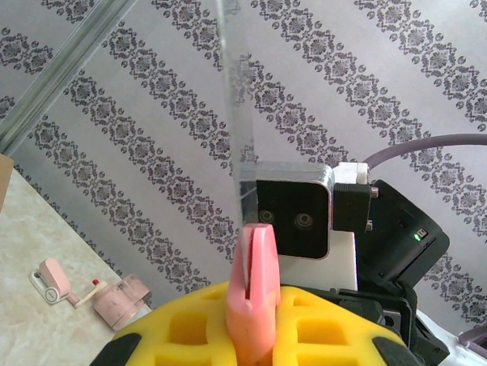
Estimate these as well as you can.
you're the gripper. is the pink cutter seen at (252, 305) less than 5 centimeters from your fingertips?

Yep

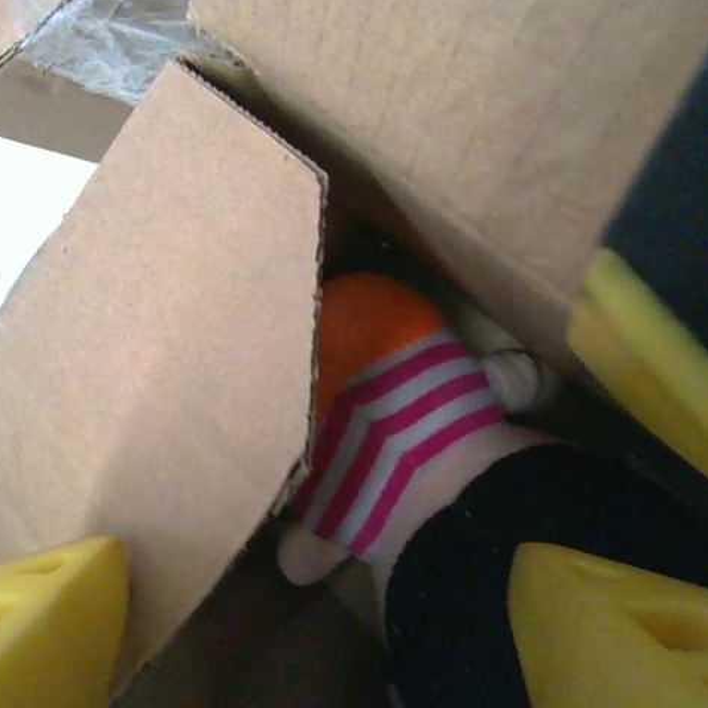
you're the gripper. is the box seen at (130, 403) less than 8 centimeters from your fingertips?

Yep

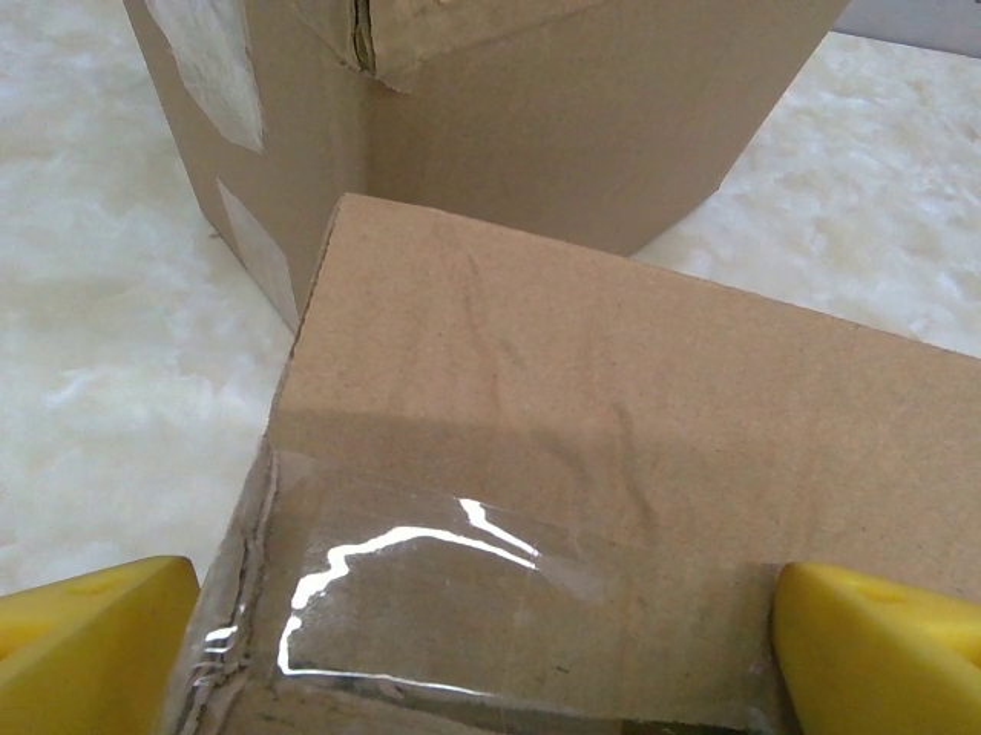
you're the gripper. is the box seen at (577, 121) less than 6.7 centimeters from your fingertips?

Nope

